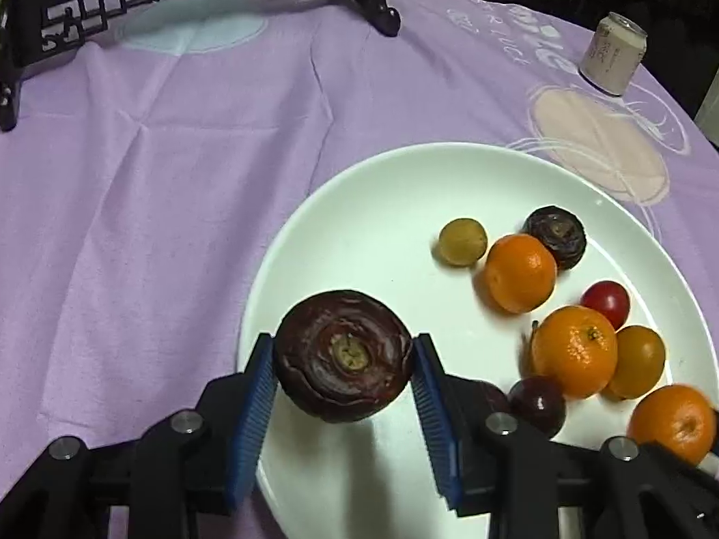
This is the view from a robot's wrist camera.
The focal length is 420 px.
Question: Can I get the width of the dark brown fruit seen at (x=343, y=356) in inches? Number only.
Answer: 1.5

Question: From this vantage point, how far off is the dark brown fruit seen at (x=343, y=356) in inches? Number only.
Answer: 4.3

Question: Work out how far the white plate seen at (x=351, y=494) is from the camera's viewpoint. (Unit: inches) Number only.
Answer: 5.4

